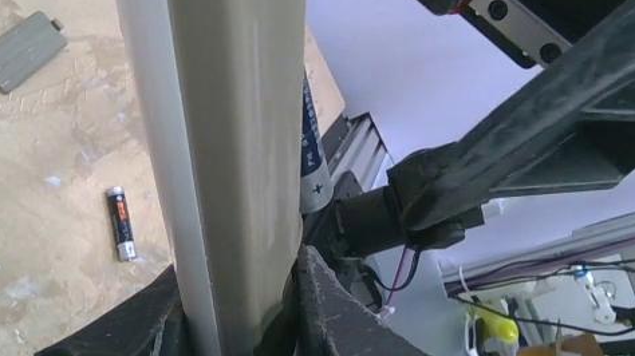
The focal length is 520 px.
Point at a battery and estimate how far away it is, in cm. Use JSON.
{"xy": [118, 208], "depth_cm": 29.8}
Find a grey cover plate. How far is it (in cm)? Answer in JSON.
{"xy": [35, 40], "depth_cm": 29.5}
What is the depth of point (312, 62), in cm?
69.0
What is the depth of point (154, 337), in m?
0.082
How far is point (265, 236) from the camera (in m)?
0.086
